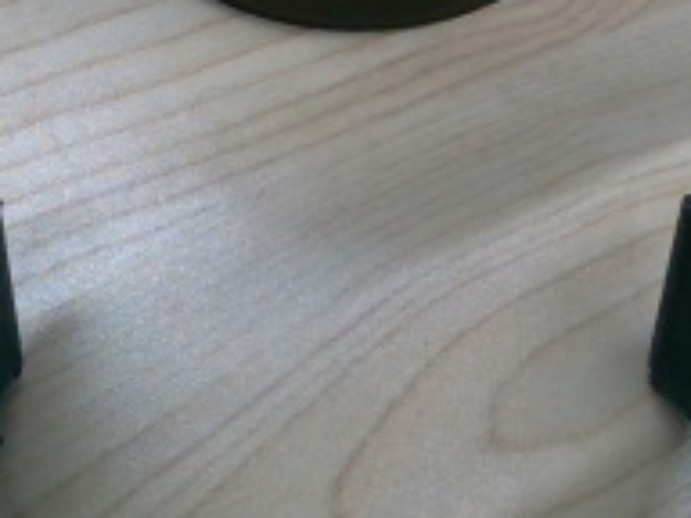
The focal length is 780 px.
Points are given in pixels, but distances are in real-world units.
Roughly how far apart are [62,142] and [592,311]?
77 mm

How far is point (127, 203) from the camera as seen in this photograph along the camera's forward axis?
10.7 centimetres

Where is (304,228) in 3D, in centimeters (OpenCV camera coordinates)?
(-0.6, -0.4, 10.8)

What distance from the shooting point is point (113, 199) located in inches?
4.21

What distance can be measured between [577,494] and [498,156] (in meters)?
0.048

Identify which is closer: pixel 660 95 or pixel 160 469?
pixel 160 469

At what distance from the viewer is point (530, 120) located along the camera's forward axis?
11.8 centimetres

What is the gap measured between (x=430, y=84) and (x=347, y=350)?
44 millimetres

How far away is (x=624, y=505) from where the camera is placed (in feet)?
0.314

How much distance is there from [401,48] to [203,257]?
46 mm

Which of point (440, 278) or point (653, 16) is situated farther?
point (653, 16)

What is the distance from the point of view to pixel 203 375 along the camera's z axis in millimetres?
98

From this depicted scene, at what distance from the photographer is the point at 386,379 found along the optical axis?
10.0cm

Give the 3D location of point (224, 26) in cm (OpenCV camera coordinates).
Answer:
(-1.9, -3.6, 12.1)

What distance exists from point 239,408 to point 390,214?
3.4cm

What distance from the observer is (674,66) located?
12.4cm

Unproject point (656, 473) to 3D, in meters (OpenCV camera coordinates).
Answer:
(0.038, 0.026, 0.098)

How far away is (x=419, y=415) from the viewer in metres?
0.098

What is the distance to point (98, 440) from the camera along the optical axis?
0.093 meters
